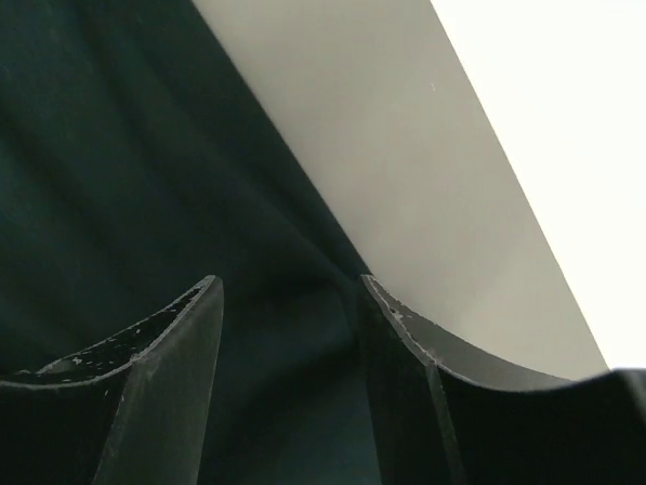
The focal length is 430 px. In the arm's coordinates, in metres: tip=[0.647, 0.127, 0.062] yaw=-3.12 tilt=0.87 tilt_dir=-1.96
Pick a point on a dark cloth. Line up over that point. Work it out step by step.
Dark cloth: pixel (290, 324)
Spot straight below the gripper: (263, 273)
Offset right in the image ~ 0.012 m
Offset up in the image ~ -0.022 m
Image right, in the arm's axes = (cos(yaw), sin(yaw)) = (cos(-3.12), sin(-3.12)) = (-1.000, -0.022)
Image up, in the arm's axes = (-sin(yaw), cos(yaw)) = (0.022, -1.000)
Move = offset right * image right + offset up * image up = 0.012 * (-1.000, -0.022) + (-0.022) * (0.022, -1.000) = (-0.012, 0.022) m
Target = tip + move = (0.647, 0.127) + (-0.012, 0.022) = (0.635, 0.149) m
Distance to move = sqrt((-0.012)**2 + 0.022**2) = 0.025 m
Lined up to begin with (within 0.02 m)? 0.025 >= 0.02, so no
